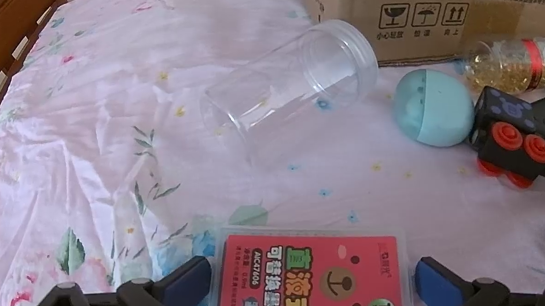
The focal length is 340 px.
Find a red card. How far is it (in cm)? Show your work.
Location: (288, 285)
Opposite edges: (220, 284), (401, 286)
Apparent size = √((401 - 220)² + (286 - 284)²) = 181 px
Real size ≈ 7.7 cm
Depth = focal length · real size / apparent size = 340 · 7.7 / 181 = 14.5 cm
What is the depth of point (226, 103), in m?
0.147
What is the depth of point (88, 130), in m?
0.193
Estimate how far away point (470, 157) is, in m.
0.188
